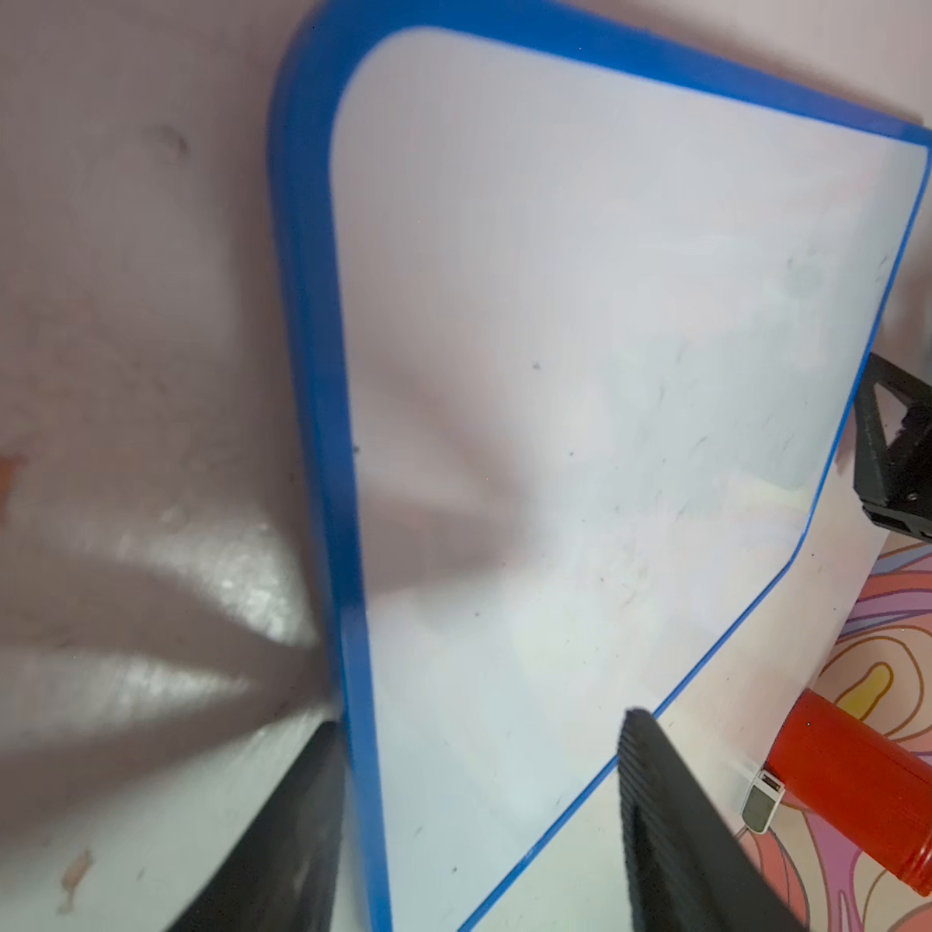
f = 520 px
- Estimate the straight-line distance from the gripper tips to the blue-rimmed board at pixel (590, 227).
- 9.2 centimetres
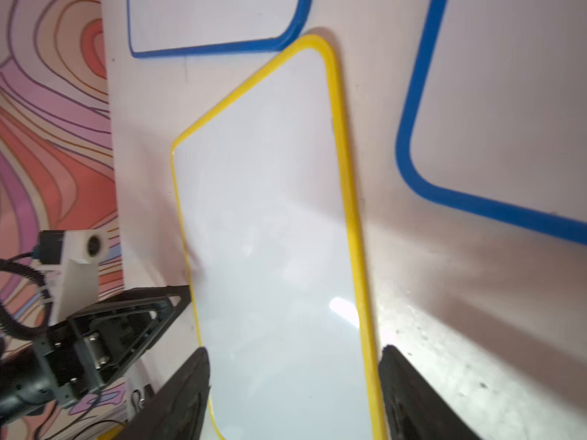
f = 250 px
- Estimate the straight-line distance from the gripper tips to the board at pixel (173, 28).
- 28.4 centimetres
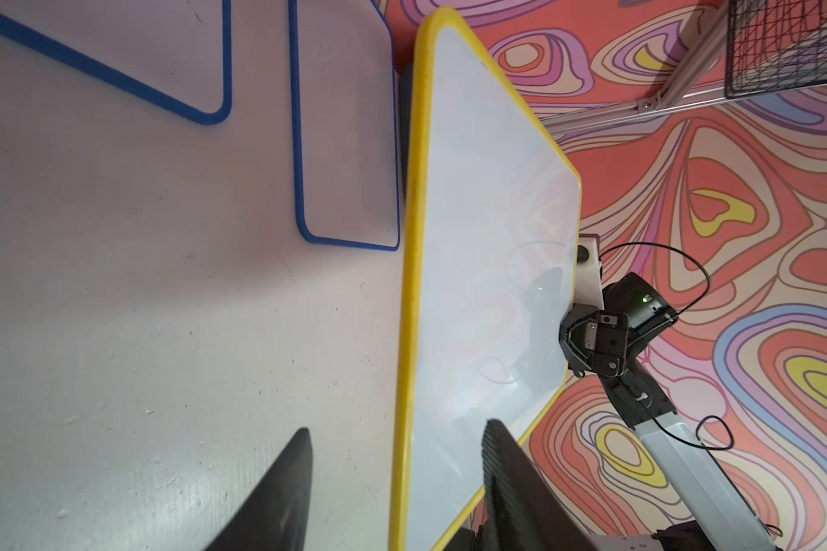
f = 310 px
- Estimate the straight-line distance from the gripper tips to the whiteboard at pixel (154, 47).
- 21.6 centimetres
